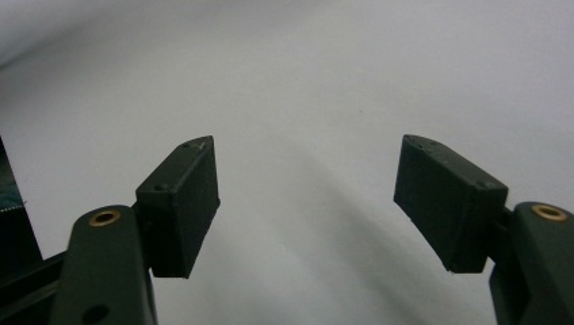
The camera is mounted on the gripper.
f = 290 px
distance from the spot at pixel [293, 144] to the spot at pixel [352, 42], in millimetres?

around 91 millimetres

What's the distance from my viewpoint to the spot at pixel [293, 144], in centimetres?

around 16.7 centimetres

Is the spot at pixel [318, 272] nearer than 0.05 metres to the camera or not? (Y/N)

N

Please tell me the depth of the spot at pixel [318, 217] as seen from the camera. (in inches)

around 5.5 inches

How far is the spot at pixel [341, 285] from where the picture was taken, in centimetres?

around 12.1 centimetres

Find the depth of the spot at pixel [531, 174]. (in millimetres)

around 126 millimetres

